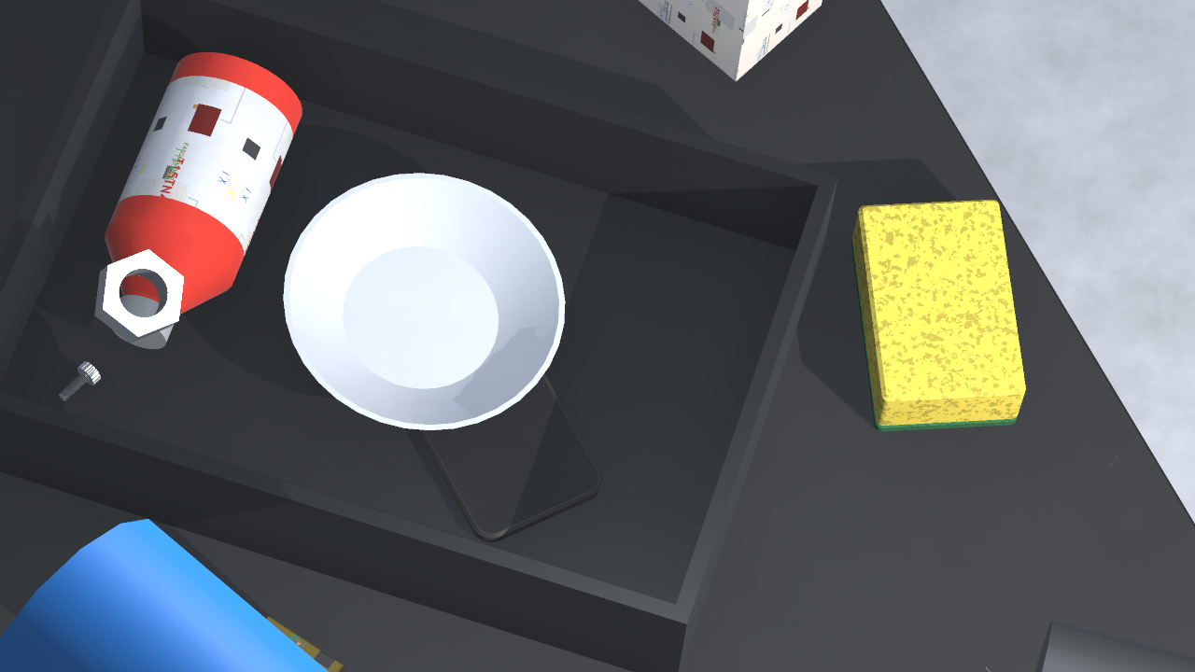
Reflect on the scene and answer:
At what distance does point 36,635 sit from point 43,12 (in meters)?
0.936

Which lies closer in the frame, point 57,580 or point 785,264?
point 57,580

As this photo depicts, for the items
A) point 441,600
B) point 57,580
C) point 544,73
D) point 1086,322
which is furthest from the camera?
point 1086,322

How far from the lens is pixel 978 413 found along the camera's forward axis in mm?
2193

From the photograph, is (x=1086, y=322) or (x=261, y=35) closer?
(x=261, y=35)

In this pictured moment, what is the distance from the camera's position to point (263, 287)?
221.9cm

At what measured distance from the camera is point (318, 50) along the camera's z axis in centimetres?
222.1

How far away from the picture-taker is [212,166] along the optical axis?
217.2 centimetres

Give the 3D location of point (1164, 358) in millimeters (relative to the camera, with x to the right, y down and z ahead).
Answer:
(413, 17, 3152)

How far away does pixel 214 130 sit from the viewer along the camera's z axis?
7.153 ft

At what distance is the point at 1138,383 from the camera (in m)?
3.142

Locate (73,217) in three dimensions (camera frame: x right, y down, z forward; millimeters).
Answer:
(-270, -61, 2232)

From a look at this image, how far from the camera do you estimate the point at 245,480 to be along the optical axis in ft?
6.853

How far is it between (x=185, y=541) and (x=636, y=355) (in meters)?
0.250

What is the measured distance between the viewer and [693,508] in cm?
217.5

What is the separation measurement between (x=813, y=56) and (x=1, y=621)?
53.0cm

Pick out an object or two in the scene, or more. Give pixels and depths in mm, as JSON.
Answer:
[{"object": "nut", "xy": [162, 284], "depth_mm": 2141}, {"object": "bolt", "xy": [84, 377], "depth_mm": 2181}]

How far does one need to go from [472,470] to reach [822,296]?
211mm
